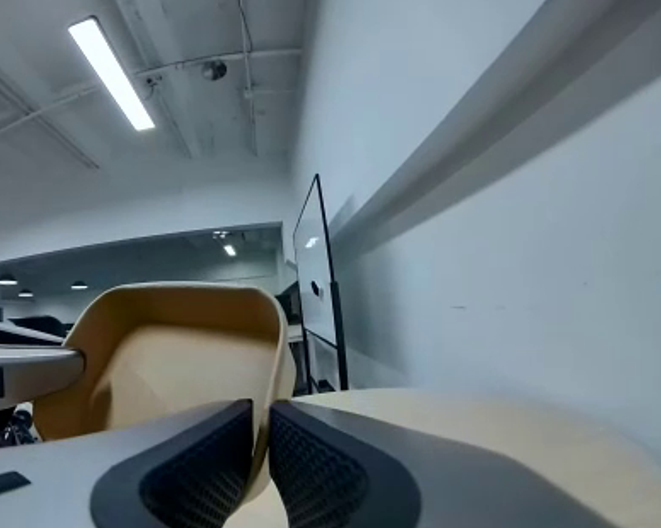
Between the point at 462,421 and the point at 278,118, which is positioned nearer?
the point at 462,421

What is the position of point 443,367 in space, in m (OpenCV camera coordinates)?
(0.447, 0.389, 0.952)

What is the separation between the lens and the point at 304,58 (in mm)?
1780

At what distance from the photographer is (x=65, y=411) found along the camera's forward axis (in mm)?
103

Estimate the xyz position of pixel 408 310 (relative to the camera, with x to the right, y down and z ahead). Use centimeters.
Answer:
(36.7, 21.6, 121.2)

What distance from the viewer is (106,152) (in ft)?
8.261

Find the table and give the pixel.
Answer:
(595, 469)

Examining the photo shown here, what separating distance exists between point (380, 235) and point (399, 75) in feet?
2.685

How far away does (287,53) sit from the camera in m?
1.744

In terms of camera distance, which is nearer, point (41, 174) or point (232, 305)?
point (232, 305)

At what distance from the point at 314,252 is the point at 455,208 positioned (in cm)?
89.2

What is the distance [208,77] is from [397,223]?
5.814 ft

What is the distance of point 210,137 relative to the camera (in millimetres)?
2846

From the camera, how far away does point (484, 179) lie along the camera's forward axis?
70.2 centimetres

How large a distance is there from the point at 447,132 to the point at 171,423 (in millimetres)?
833

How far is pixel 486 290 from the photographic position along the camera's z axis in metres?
0.744

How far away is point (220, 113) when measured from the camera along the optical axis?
2501mm

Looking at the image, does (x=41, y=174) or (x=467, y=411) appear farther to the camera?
(x=41, y=174)
